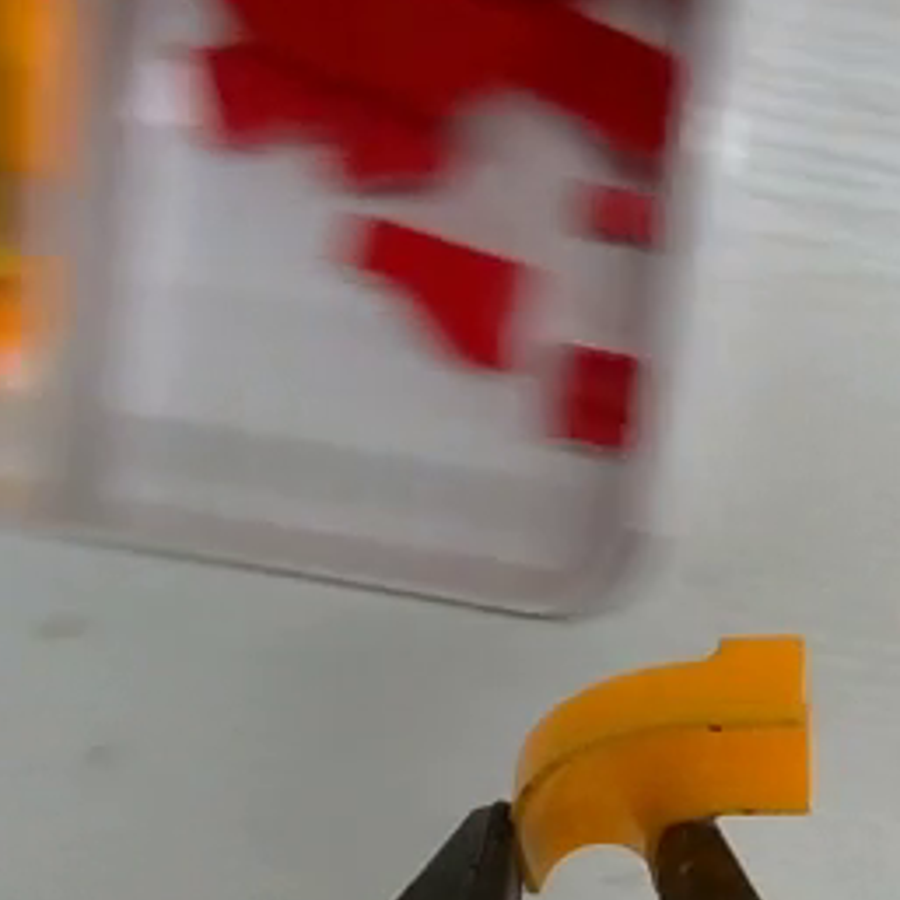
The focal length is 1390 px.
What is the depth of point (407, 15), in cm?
21.1
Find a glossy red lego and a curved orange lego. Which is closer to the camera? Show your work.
Glossy red lego: at (453, 281), depth: about 24.4 cm
Curved orange lego: at (656, 751), depth: about 14.4 cm
Compare the depths: 14.4 < 24.4
Answer: curved orange lego
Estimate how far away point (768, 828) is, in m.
0.271
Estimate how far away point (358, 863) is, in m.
0.278
